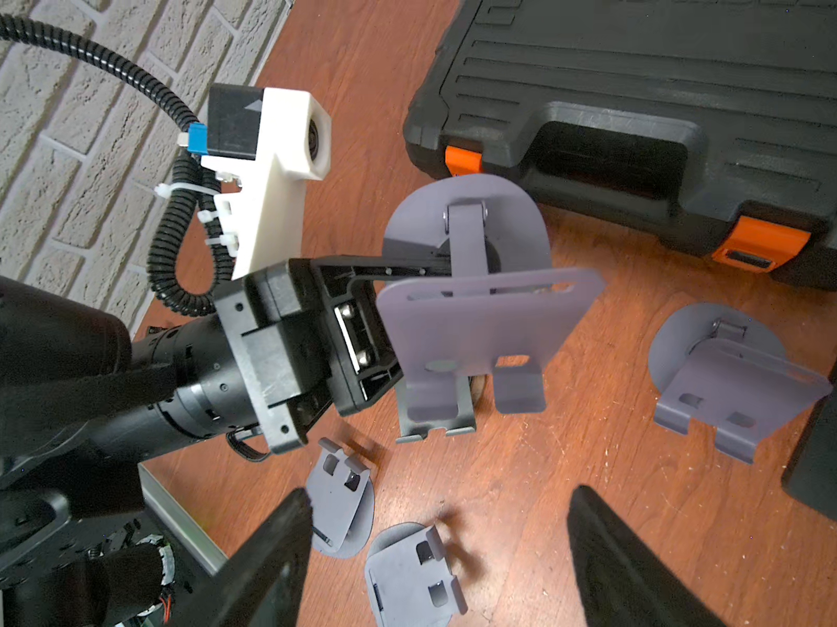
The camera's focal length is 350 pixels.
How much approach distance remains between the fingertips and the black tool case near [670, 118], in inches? Approximately 8 in
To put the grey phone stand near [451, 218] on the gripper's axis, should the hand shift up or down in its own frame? Up
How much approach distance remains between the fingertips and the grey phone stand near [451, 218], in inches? Approximately 4 in
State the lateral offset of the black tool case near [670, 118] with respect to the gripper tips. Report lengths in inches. 6 in right
